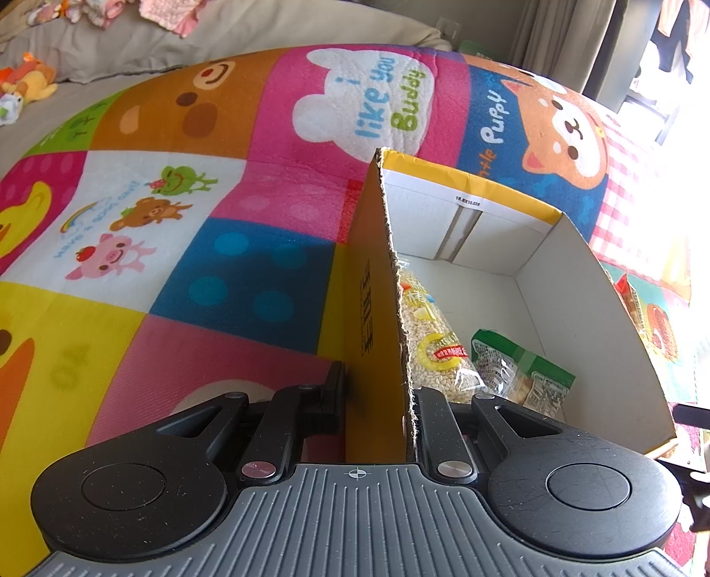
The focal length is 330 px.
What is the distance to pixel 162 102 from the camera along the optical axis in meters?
0.25

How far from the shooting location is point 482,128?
0.28 meters

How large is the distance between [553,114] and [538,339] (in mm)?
262

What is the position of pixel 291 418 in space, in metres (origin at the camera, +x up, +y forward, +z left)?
(-0.031, 0.077, 0.017)

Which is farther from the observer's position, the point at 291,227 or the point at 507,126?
the point at 507,126

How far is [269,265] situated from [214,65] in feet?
0.84

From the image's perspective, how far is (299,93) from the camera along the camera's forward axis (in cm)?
26.6

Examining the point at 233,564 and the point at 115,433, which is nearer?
the point at 233,564

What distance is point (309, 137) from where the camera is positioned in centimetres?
27.9

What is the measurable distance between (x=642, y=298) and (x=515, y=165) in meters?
0.26

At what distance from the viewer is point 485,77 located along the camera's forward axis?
0.29 m

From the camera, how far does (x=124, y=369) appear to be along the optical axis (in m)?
0.13

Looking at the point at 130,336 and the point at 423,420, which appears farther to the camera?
the point at 130,336

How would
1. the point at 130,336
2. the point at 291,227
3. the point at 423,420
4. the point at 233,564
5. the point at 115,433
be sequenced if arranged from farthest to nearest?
1. the point at 291,227
2. the point at 130,336
3. the point at 115,433
4. the point at 423,420
5. the point at 233,564

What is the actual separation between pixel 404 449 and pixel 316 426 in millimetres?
28

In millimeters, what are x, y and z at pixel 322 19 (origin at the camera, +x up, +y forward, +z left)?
(719, 642, 97)

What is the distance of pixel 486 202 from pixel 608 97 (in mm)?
705

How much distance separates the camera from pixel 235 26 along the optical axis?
63.0cm

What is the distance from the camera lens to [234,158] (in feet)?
0.91

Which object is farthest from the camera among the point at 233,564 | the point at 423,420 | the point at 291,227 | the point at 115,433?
the point at 291,227

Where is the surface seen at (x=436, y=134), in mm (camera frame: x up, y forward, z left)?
(153, 284, -73)

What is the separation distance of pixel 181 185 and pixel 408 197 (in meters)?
0.21

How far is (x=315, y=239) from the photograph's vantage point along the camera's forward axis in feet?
0.75
